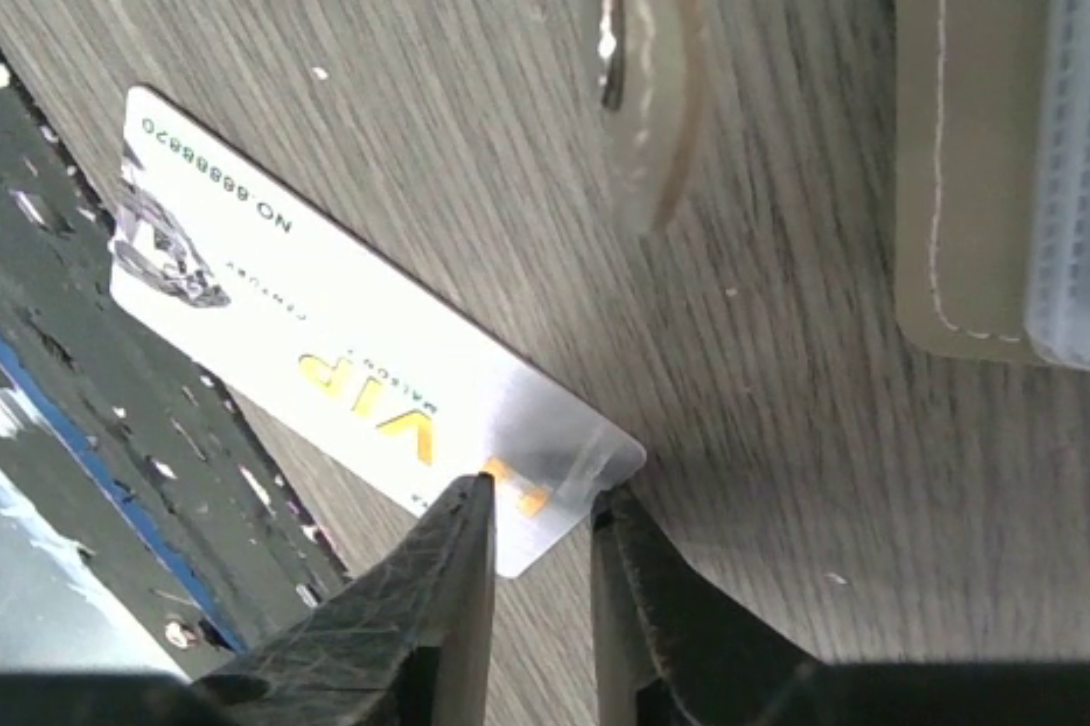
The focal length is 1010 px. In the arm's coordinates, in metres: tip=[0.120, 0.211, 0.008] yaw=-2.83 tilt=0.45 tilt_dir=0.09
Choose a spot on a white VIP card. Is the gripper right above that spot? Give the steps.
White VIP card: at (246, 276)
Where the gripper would land: (552, 482)
Error right in the image: about -0.051 m
Error up in the image: about 0.023 m
Image right, in the arm's axes = (cos(yaw), sin(yaw)) = (cos(-2.83), sin(-2.83)) = (-0.952, -0.307)
Image up, in the arm's axes = (-sin(yaw), cos(yaw)) = (0.307, -0.952)
Move = error right * image right + error up * image up = -0.051 * (-0.952, -0.307) + 0.023 * (0.307, -0.952) = (0.056, -0.006) m
Target = tip + move = (0.120, 0.211) + (0.056, -0.006) = (0.176, 0.205) m
Length of the move = sqrt(0.056^2 + (-0.006)^2) = 0.056 m
Lined up (within 0.02 m)? 0.056 >= 0.02, so no
